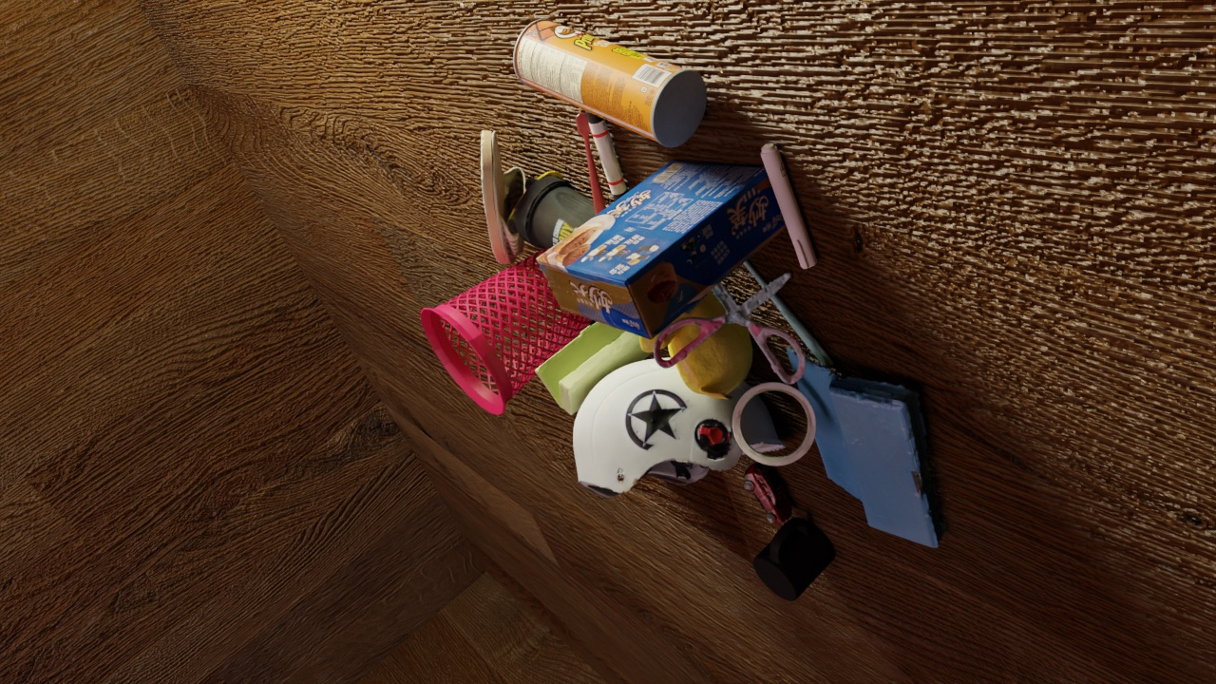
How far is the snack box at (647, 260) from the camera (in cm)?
87.7
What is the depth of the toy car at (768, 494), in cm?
121.7
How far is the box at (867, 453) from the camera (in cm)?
97.7
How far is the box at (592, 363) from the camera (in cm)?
116.7
